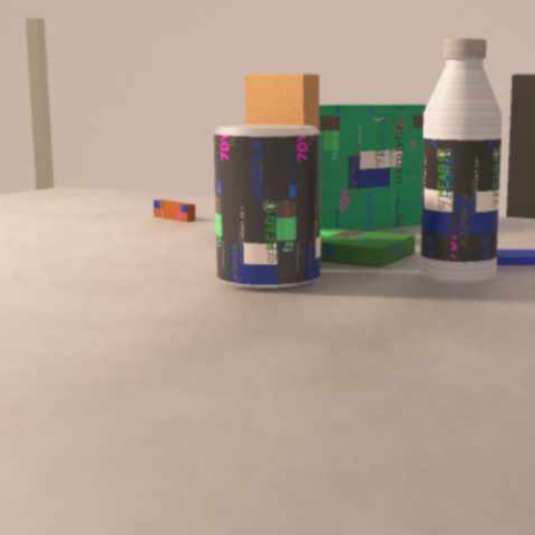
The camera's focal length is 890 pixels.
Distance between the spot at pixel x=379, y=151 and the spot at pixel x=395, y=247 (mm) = 181
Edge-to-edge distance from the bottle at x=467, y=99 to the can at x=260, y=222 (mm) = 76
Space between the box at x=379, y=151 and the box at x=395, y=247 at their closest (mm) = 43
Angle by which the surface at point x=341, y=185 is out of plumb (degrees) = 0
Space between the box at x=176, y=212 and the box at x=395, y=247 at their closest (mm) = 193
